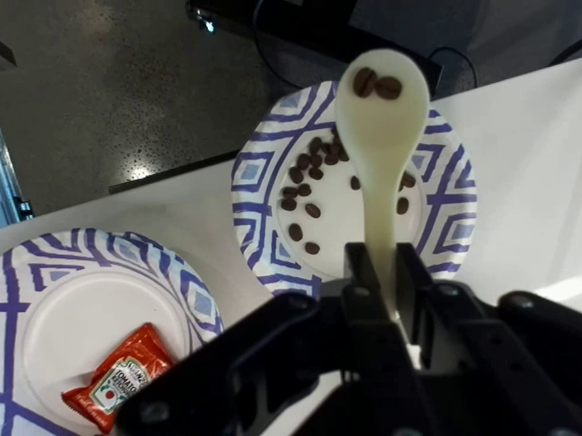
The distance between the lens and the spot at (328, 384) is 29.2 cm.
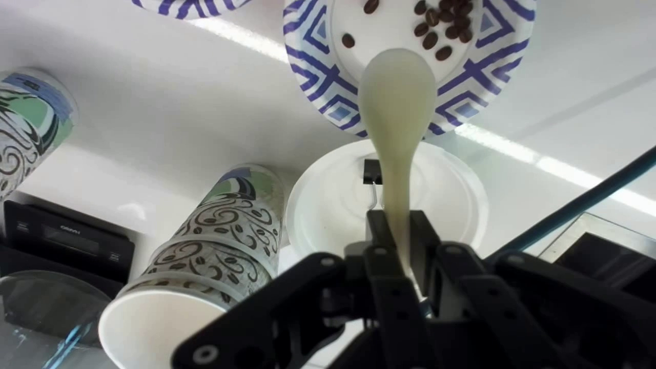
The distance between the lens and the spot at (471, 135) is 29.8 cm.
